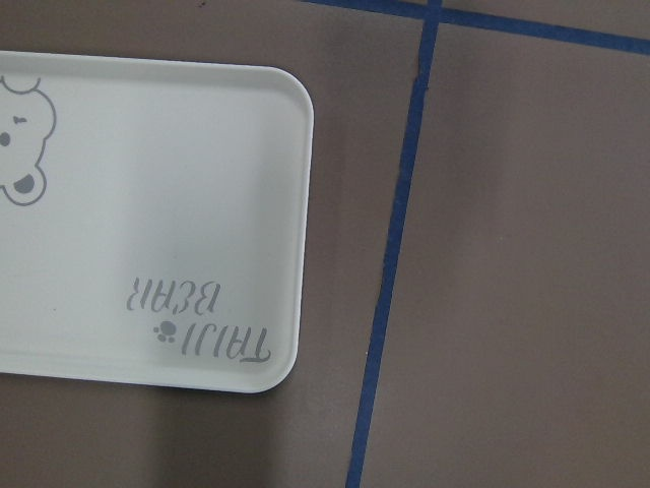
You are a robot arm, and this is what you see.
What depth would a depth sensor at the camera report for pixel (611, 240)? Report lengths in centimeters. Just the number.
32.9
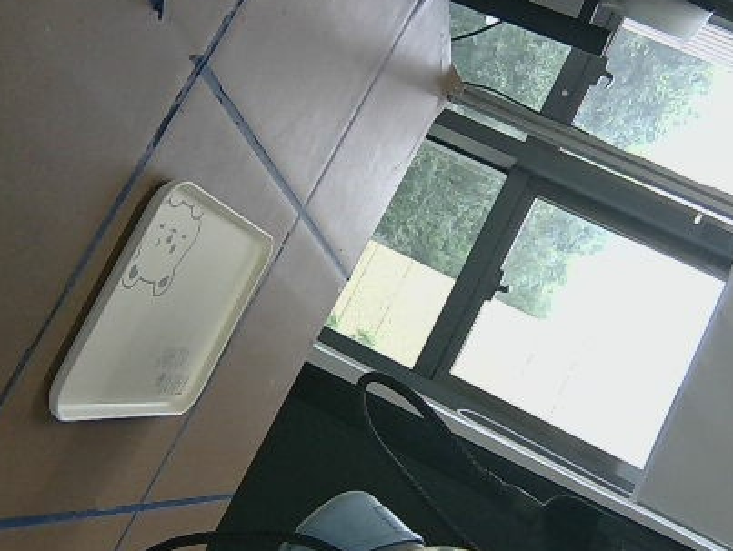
What depth would a depth sensor at the camera report for pixel (66, 550)? Report lengths in centimeters. Just the number.
85.9
